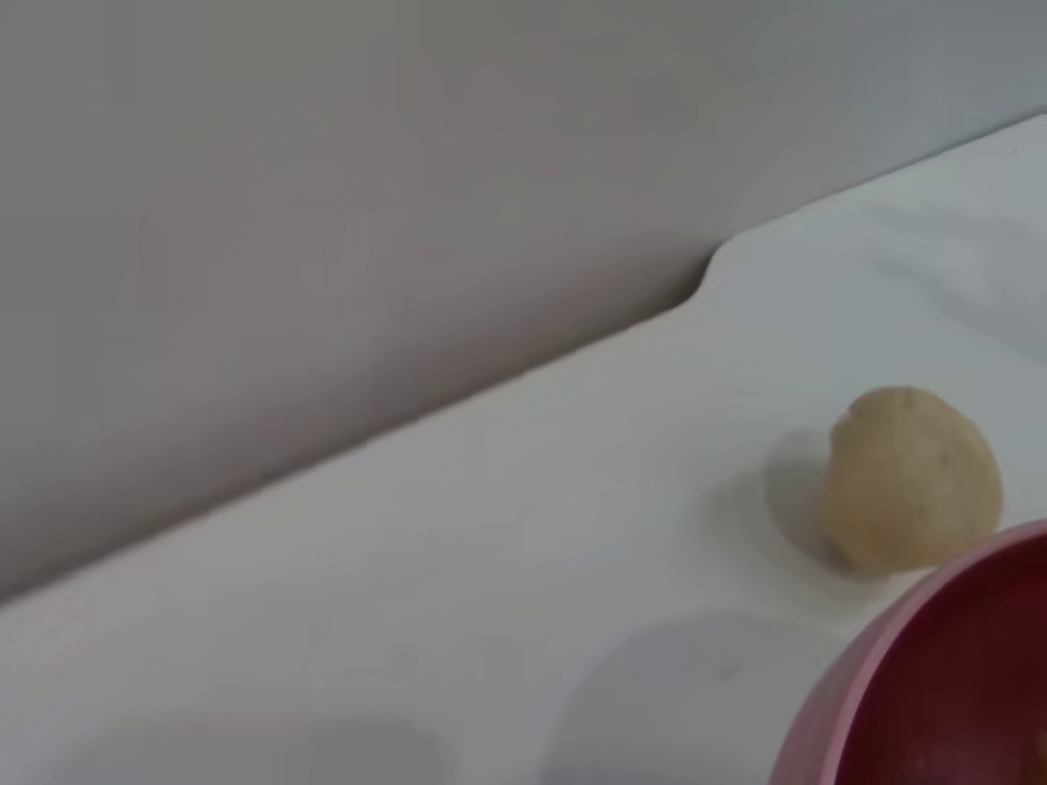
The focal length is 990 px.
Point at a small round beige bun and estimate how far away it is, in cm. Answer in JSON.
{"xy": [913, 483], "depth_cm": 31.6}
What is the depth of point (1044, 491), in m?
0.39
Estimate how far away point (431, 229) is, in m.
0.34
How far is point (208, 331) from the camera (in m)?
0.31
